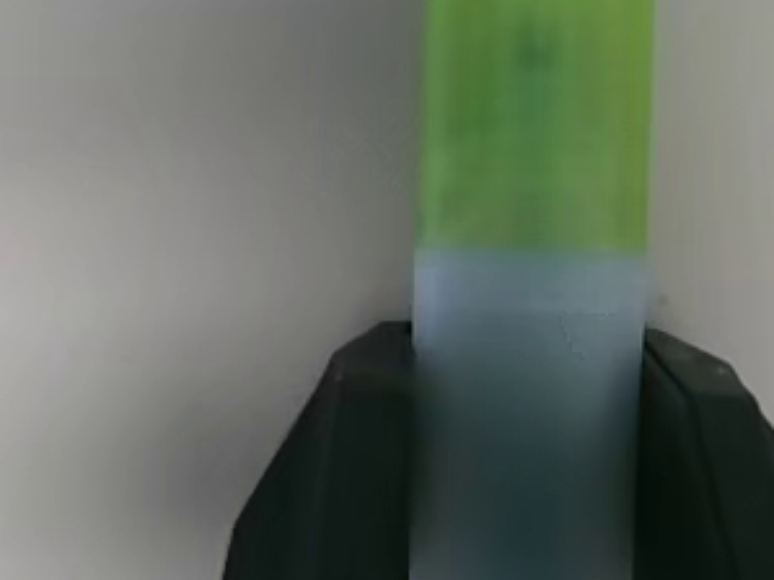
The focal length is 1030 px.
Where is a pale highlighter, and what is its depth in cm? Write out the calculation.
Pixel: (529, 348)
Edge pixels: (414, 343), (641, 352)
Size in pixels = sqrt((641 - 414)^2 + (352 - 343)^2) = 227 px
Real size: about 2.4 cm
Distance from the camera = focal length * real size / size in pixels = 1030 * 2.4 / 227 = 10.9 cm
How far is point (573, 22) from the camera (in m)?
0.104
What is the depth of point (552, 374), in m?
0.106
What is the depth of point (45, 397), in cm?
11.8
